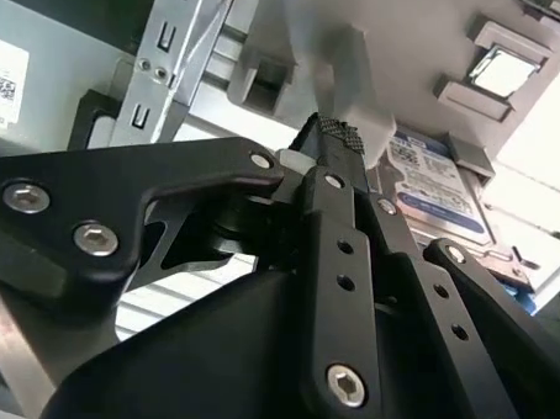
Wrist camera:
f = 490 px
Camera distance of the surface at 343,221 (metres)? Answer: It's 0.106 metres away.
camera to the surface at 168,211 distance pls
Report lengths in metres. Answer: I'd say 0.094 metres.
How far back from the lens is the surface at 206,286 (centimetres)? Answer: Estimated at 50.4 centimetres.
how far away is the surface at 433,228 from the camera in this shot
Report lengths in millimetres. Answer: Roughly 267 millimetres from the viewpoint.
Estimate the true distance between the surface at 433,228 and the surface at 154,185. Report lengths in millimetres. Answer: It comes to 208 millimetres.
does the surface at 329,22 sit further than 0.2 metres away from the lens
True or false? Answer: True.
